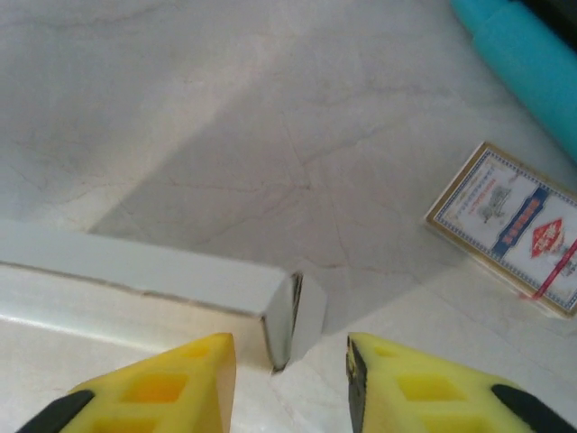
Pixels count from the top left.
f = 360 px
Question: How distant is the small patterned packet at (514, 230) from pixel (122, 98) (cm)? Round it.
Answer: 29

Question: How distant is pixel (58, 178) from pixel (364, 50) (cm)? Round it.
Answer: 25

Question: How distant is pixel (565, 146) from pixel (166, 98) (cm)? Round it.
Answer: 26

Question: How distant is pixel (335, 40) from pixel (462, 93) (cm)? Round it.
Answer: 9

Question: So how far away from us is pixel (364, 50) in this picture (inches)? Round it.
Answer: 10

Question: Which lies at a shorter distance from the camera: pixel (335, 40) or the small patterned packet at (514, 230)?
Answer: small patterned packet at (514, 230)

